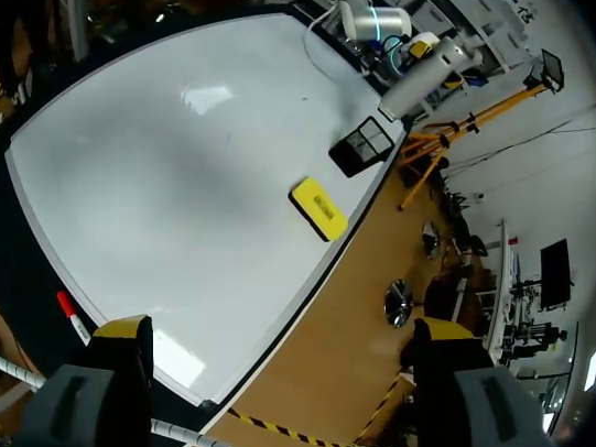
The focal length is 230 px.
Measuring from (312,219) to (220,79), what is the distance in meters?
0.325

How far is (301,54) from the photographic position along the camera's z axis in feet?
1.683

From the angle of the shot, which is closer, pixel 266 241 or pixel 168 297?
pixel 168 297

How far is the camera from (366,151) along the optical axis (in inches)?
15.89

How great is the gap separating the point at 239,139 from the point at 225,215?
0.449 ft

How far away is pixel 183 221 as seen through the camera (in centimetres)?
29.5

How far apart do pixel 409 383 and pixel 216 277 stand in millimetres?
2127

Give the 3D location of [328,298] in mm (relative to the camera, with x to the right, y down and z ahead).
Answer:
(184, 442, 1307)

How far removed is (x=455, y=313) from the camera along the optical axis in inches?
69.68

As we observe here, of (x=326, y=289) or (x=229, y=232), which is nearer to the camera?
(x=229, y=232)

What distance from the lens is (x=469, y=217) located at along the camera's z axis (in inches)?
97.02

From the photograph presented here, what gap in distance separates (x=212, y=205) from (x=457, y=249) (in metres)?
2.909

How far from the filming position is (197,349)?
26.3 cm

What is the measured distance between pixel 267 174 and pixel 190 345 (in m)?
0.290

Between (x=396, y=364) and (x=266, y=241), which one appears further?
(x=396, y=364)

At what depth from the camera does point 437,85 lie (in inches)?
10.52

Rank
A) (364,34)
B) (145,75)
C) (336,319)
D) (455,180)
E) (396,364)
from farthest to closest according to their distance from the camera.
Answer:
(455,180), (396,364), (336,319), (364,34), (145,75)

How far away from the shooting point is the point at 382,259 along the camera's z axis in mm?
1602

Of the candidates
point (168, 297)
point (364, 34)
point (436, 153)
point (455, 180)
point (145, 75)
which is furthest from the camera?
point (455, 180)

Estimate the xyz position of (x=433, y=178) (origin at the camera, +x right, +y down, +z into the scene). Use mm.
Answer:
(1581, -509, 2339)

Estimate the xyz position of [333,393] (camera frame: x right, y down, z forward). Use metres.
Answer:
(0.240, 1.072, 1.170)

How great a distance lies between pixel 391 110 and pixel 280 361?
3.964ft

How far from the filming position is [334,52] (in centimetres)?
59.7
